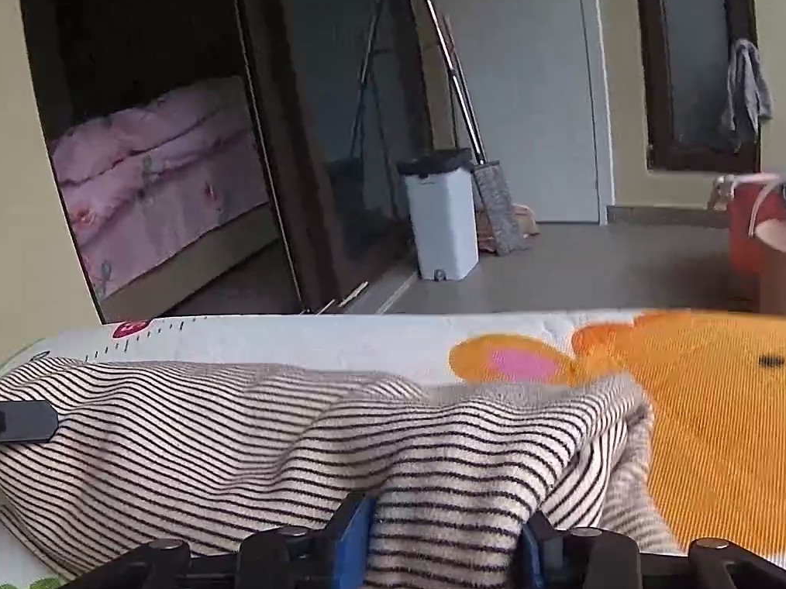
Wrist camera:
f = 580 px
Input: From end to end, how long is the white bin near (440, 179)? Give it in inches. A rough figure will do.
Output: around 16 in
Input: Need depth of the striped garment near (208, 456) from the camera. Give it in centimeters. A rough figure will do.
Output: around 19 cm
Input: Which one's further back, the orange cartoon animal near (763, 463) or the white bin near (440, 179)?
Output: the white bin
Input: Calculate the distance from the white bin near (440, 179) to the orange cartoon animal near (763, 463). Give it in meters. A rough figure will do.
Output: around 1.57 m
